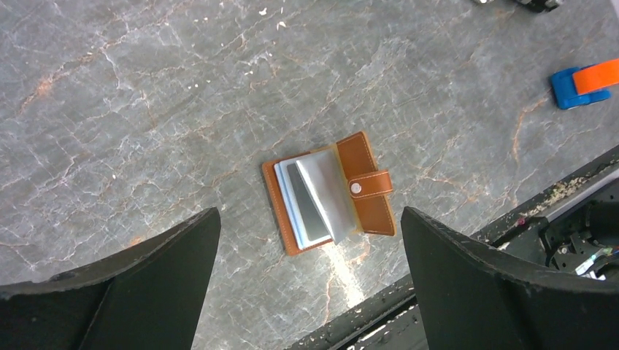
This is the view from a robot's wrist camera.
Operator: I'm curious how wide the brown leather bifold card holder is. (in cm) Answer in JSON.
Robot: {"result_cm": 12.3}
